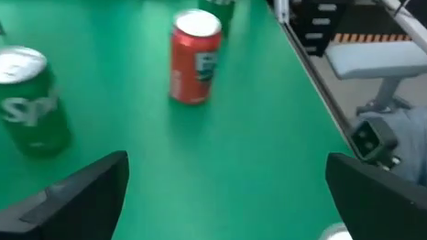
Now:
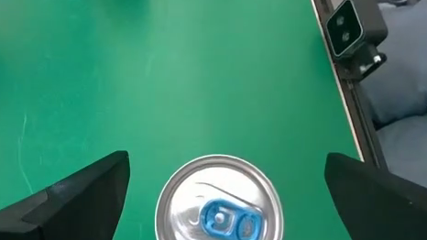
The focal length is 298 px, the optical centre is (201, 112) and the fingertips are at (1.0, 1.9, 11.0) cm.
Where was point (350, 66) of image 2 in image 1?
[374, 166]
